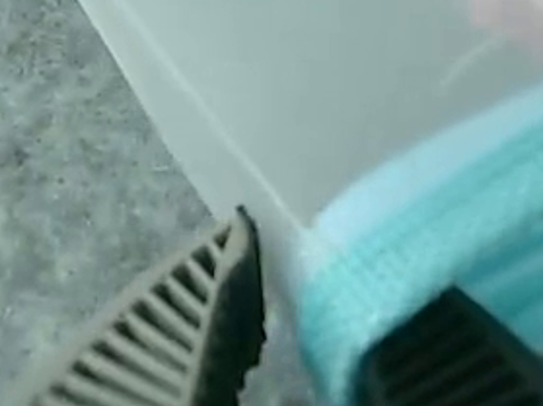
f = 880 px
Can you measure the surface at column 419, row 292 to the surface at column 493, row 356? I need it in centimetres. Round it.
1 centimetre
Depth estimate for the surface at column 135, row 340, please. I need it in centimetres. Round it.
10 centimetres
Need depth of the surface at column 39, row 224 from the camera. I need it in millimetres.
191 millimetres
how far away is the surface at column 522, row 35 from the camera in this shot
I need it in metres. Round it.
0.17 metres
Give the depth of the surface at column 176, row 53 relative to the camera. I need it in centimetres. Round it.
16 centimetres
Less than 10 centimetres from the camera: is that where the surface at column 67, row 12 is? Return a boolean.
false
